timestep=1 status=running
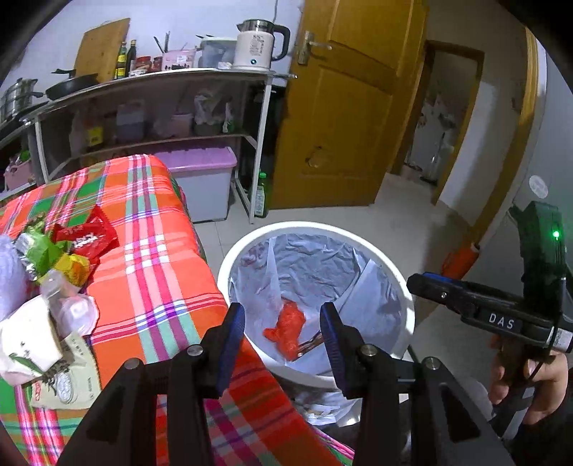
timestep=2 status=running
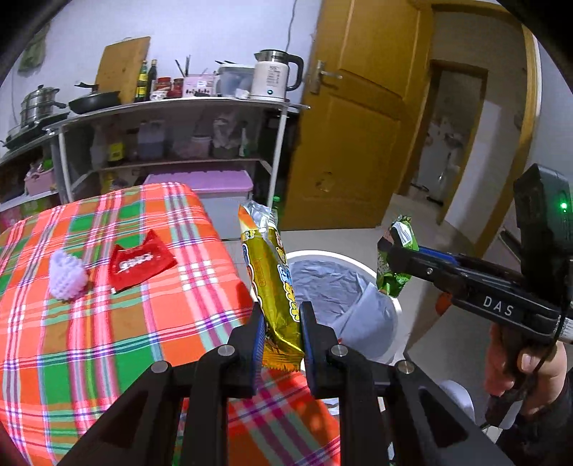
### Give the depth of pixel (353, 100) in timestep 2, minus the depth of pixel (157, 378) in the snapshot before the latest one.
853 mm

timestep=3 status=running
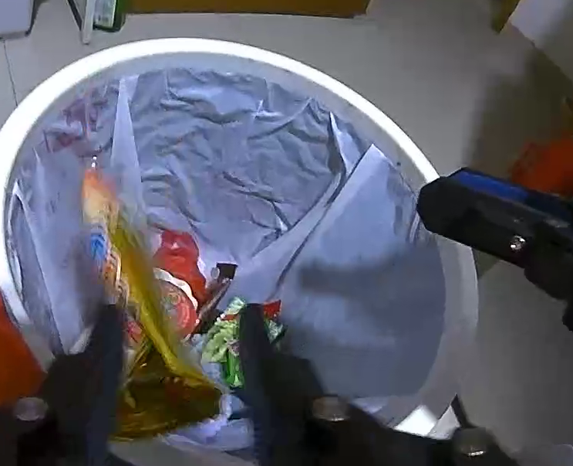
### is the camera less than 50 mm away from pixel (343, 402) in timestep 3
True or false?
False

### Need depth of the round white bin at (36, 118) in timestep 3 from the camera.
Approx. 187 mm

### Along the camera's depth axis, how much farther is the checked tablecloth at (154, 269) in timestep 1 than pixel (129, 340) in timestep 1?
Approx. 48 mm

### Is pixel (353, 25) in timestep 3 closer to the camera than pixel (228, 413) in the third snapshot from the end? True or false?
False

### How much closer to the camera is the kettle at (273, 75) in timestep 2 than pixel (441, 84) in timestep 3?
787 mm

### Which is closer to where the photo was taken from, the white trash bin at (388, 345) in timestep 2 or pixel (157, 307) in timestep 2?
Pixel (157, 307) in timestep 2

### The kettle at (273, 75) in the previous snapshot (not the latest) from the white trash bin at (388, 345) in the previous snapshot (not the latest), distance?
Approx. 923 mm

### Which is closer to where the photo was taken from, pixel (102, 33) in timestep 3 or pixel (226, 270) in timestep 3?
Pixel (226, 270) in timestep 3

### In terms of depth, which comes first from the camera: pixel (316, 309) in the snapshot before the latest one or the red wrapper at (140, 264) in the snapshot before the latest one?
The red wrapper at (140, 264) in the snapshot before the latest one

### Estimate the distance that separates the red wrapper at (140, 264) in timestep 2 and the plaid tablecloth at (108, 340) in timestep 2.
Approx. 113 mm

